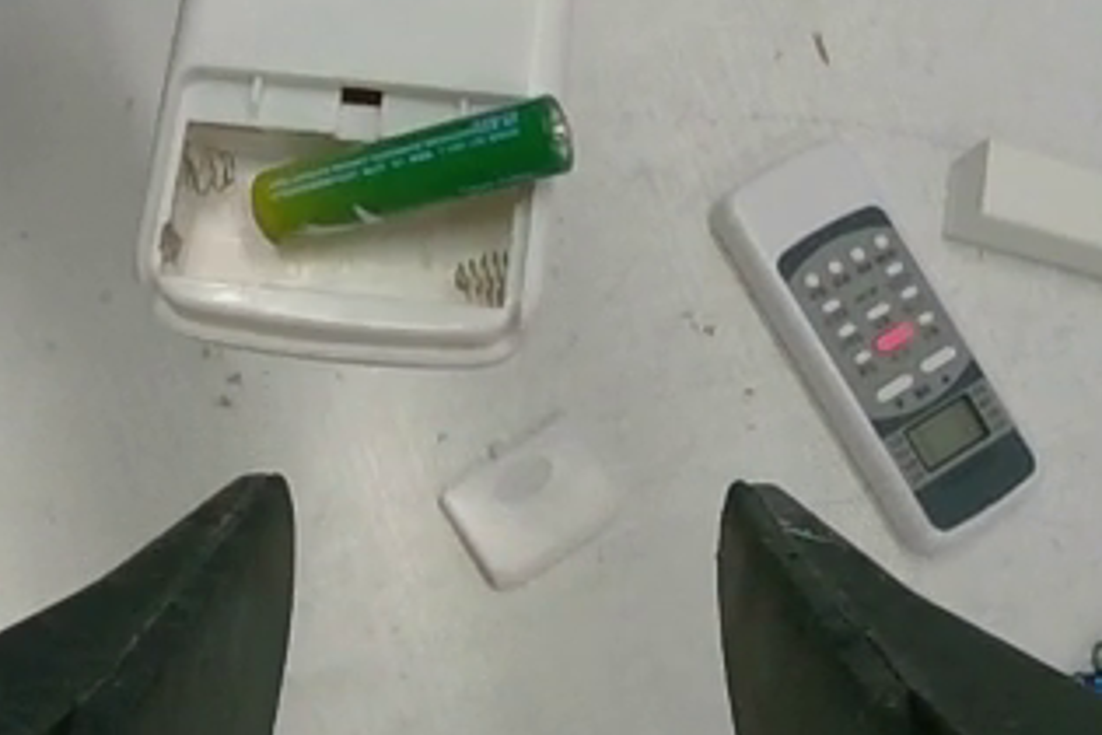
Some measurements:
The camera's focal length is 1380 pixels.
If the long white remote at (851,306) were shoved straight away from the green battery at (523,141), which way would it slide in the camera's view, left or right? Format: JSON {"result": "right"}
For the slowest grab of the long white remote, should the gripper parked at the right or left edge of the picture be used? Format: JSON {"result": "left"}
If the two were slid sideways, each keeping its distance from the camera, until they overlapped in the picture, which of the green battery at (523,141) or the long white remote would be partly hidden? Format: JSON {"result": "the long white remote"}
Suppose the picture is drawn on a screen starting at its bottom row. Which shows up first, the green battery at (523,141) or the long white remote? Format: JSON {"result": "the long white remote"}
